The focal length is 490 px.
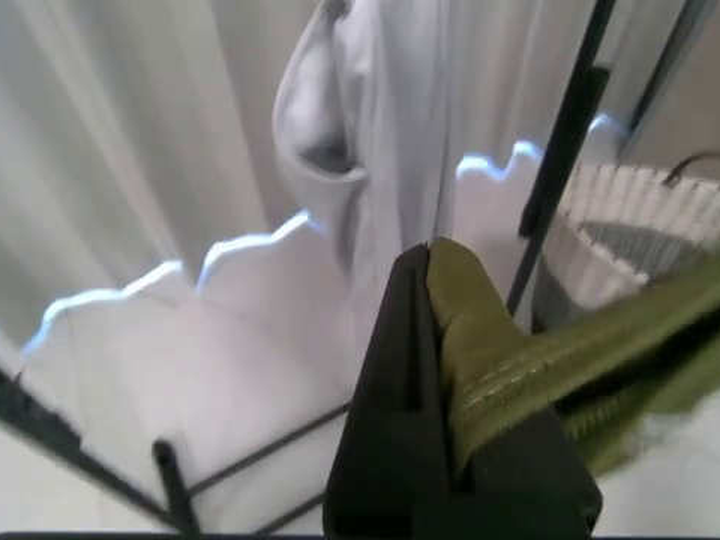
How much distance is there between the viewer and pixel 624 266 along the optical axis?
0.74m

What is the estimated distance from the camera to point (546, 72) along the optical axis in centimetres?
139.3

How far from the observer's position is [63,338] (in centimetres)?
123.0

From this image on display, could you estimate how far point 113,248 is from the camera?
3.999ft

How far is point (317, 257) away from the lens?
1389 mm

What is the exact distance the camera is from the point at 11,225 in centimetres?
106.5

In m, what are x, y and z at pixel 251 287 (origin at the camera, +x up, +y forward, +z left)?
(-0.047, 1.327, 0.287)

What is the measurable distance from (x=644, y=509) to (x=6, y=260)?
1441 millimetres

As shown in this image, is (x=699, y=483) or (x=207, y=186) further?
(x=207, y=186)

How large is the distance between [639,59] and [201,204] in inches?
55.23

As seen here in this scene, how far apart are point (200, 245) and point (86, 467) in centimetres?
79.7

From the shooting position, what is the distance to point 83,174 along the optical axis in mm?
1057

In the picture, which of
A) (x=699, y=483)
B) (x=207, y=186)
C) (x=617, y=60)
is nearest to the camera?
(x=699, y=483)

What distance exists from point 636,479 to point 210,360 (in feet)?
3.20

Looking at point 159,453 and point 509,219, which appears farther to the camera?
point 509,219

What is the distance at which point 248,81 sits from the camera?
1069 mm

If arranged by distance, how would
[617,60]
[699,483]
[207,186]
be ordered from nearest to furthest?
[699,483]
[207,186]
[617,60]

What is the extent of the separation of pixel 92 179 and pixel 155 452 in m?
0.59

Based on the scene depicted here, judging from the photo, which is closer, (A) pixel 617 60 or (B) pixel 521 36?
(B) pixel 521 36

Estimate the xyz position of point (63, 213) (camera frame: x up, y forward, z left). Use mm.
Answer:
(123, 1098, 644)

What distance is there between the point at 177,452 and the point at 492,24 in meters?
1.25

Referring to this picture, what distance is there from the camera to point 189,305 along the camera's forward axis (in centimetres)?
129.2

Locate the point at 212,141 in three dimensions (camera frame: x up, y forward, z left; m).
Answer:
(0.294, 1.141, 0.336)
